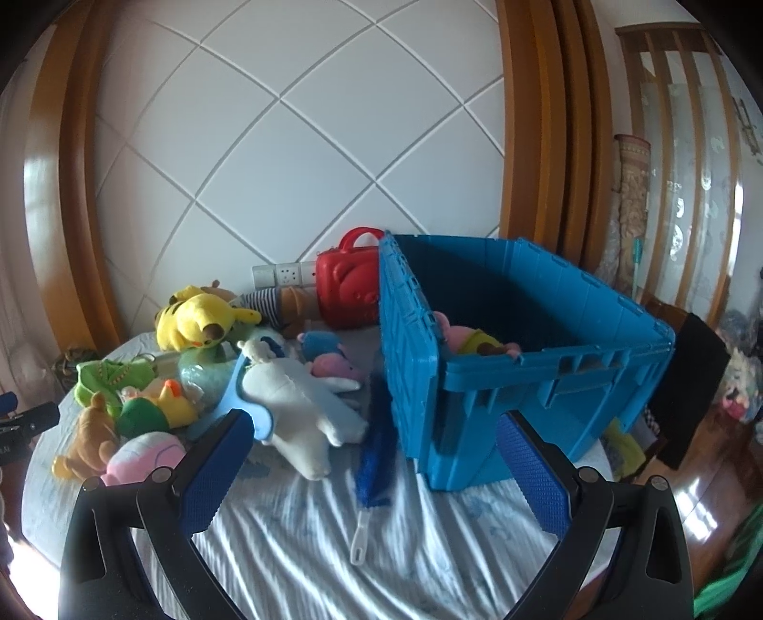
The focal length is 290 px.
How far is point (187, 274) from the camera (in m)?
0.886
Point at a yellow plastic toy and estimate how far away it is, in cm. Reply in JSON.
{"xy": [194, 319], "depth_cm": 55.4}
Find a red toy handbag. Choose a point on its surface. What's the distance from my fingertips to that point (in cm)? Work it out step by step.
Where the fingertips would meet: at (377, 406), depth ≈ 12.9 cm
Red toy handbag: at (345, 270), depth ≈ 81.0 cm
Ahead = object depth − fingertip depth = 81.0 − 12.9 = 68.1 cm
Right of the fingertips ≈ -8.4 cm
Down from the fingertips ≈ -19.0 cm
Total distance = √(ahead² + right² + down²) = √(68.1² + (-8.4)² + (-19.0)²) = 71.2 cm
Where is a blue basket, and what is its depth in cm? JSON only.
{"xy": [594, 358], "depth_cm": 27.0}
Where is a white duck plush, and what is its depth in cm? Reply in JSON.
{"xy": [311, 420], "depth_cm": 46.6}
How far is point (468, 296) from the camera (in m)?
0.823
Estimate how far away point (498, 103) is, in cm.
75.4
